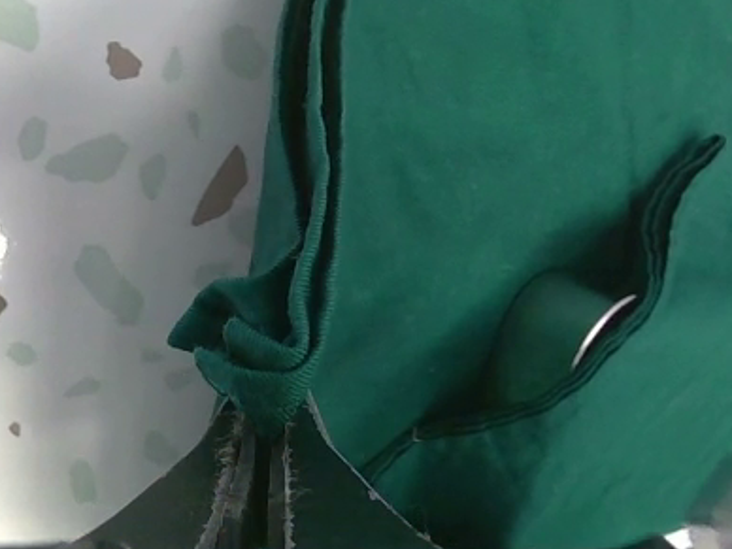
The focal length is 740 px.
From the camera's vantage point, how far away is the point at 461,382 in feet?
1.11

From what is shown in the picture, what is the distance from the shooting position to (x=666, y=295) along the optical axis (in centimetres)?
33.0

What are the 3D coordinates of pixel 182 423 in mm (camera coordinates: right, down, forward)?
(-64, 52, 253)

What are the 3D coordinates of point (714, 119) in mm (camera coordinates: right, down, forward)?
(178, -79, 387)

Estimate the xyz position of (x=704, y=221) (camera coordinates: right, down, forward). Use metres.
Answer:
(0.173, -0.027, 0.388)

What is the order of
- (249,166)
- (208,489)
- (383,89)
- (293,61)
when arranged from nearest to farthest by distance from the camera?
(208,489) < (293,61) < (249,166) < (383,89)

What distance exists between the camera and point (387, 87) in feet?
0.82

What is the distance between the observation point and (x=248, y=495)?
91mm

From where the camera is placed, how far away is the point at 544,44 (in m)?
0.29

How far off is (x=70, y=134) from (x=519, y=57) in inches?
6.74

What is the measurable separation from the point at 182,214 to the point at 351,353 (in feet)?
0.32

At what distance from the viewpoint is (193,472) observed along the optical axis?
0.312ft

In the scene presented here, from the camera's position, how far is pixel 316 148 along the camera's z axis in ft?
0.61

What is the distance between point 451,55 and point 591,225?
128 mm

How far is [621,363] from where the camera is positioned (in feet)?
1.04

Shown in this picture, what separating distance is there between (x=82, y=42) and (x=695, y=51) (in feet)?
0.94

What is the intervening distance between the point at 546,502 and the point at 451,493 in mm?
43

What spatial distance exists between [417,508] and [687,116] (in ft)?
0.76

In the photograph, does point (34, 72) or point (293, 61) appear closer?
point (34, 72)

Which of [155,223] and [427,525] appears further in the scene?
[427,525]

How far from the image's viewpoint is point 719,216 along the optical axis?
40.6 centimetres

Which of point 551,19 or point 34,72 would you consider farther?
point 551,19

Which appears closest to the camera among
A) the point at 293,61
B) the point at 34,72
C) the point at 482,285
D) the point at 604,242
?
the point at 34,72
